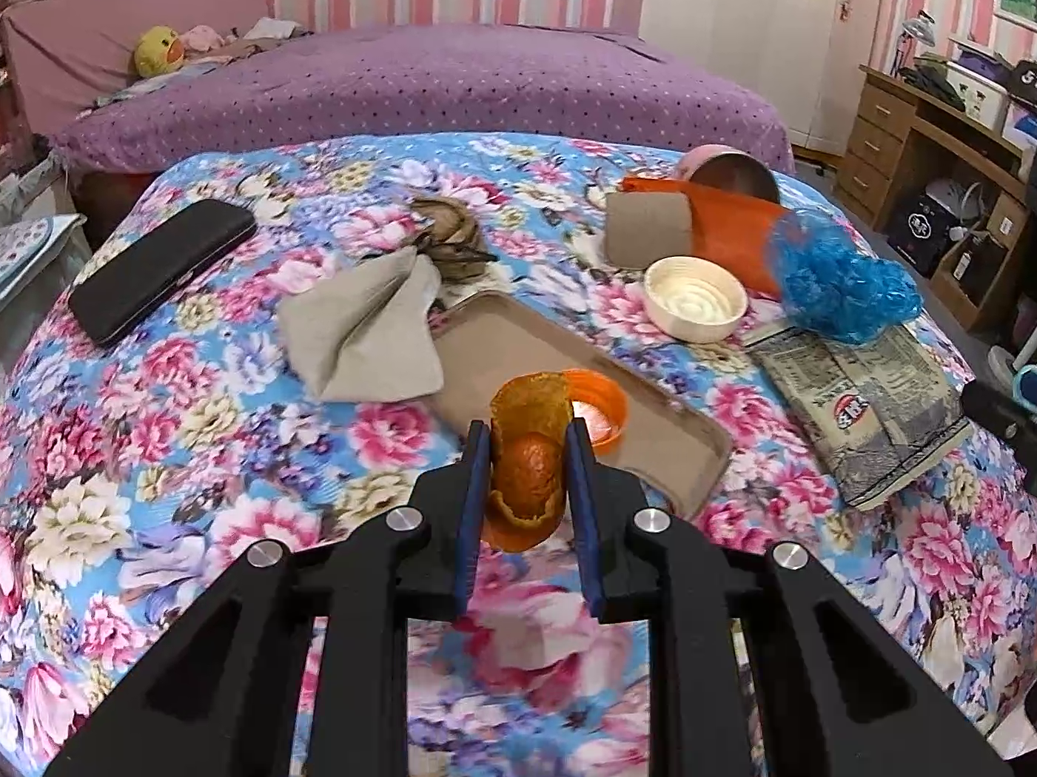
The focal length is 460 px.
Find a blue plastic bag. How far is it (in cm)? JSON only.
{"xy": [845, 289], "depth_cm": 19.1}
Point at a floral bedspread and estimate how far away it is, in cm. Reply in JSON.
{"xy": [157, 442], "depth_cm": 15.6}
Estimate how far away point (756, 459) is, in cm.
18.0
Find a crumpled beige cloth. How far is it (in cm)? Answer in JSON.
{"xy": [363, 331], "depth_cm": 20.1}
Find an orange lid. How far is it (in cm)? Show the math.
Location: (599, 407)
Opposite edges: (583, 368), (620, 441)
Size in pixels = sqrt((620 - 583)**2 + (441 - 368)**2) = 82 px
Actual size ~ 3.5 cm
Distance = focal length * actual size / size in pixels = 460 * 3.5 / 82 = 19.6 cm
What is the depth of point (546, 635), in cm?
12.3
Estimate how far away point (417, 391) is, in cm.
18.5
